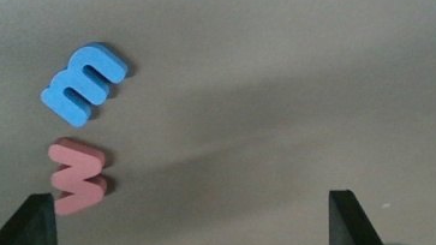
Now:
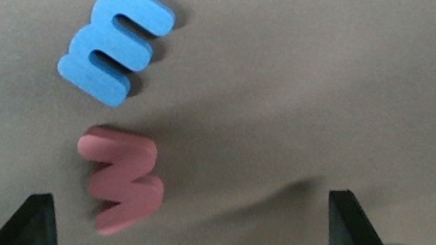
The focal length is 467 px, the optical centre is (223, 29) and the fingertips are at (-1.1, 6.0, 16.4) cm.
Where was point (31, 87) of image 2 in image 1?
[19, 104]
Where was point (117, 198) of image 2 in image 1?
[72, 190]
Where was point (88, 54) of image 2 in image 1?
[63, 89]
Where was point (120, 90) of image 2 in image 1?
[83, 116]
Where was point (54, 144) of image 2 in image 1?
[31, 147]
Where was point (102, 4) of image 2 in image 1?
[77, 57]
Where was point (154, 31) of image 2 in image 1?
[111, 79]
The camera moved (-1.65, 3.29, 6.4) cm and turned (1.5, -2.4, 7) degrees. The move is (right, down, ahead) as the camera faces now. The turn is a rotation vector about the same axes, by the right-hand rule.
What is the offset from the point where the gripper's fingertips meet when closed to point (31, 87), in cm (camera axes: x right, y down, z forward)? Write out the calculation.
In image 1: (19, 104)
Lens distortion: small
Without the rotation = (19, 104) rotated by (-1.5, 2.4, -7) degrees = (52, 138)
Parallax in y = 138 - 87 = 51 px
Pixels from centre = 138 - 29 = 109 px
Depth = (focal length × move down - pixels from centre × move ahead) / parallax = (467 × 3.29 - 109 × 6.4) / 51 = (1536.43 - 697.6) / 51 = 838.83 / 51 = 16.4 cm
Right of the camera = (x - centre x) × depth / focal length = (31 - 223) × 16.4 / 467 = -6.7 cm
Down from the camera = (y - centre y) × depth / focal length = (87 - 29) × 16.4 / 467 = 2.0 cm
Offset = (right, down, depth) - fingertips = (-6.7, 2.0, 16.4) - (-1.1, 6.0, 16.4) = (-5.6, -4.0, 0.0) cm
Between the fingers? no
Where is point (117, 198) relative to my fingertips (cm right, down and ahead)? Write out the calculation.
In image 1: (72, 190)
Lens distortion: small
Without the rotation = (72, 190) rotated by (-1.5, 2.4, -7) degrees = (113, 218)
Parallax in y = 218 - 198 = 20 px
Pixels from centre = 218 - 29 = 189 px
Depth = (focal length × move down - pixels from centre × move ahead) / parallax = (467 × 3.29 - 189 × 6.4) / 20 = (1536.43 - 1209.6) / 20 = 326.83 / 20 = 16.3 cm
Right of the camera = (x - centre x) × depth / focal length = (117 - 223) × 16.3 / 467 = -3.7 cm
Down from the camera = (y - centre y) × depth / focal length = (198 - 29) × 16.3 / 467 = 5.9 cm
Offset = (right, down, depth) - fingertips = (-3.7, 5.9, 16.3) - (-1.1, 6.0, 16.4) = (-2.6, -0.1, -0.1) cm
Between the fingers? maybe
